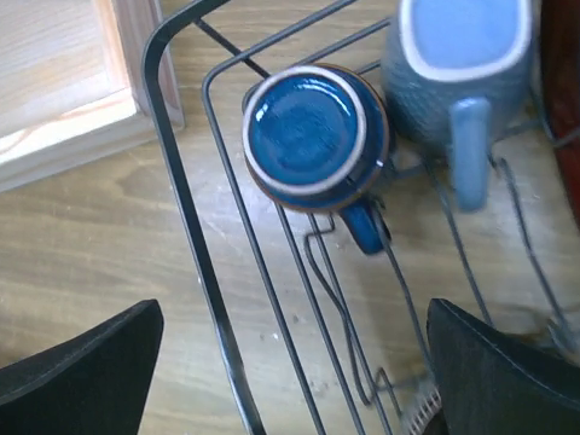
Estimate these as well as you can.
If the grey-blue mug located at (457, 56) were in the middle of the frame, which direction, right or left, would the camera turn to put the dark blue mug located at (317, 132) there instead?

Left

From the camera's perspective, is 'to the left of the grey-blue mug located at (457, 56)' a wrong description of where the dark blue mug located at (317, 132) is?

No

